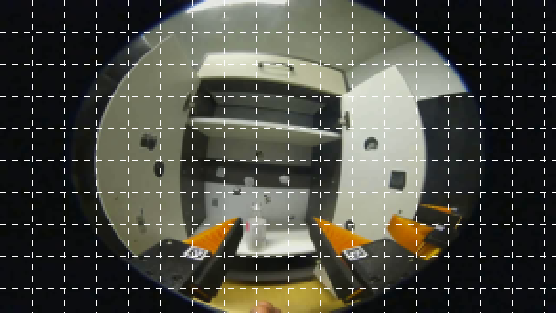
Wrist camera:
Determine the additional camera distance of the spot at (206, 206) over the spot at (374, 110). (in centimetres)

31.4 cm

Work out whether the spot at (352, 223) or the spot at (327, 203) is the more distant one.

the spot at (327, 203)

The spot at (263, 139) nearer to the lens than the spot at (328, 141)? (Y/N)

N

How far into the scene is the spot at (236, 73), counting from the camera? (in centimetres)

34.1 cm

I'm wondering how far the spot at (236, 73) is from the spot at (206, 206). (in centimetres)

63.0 cm

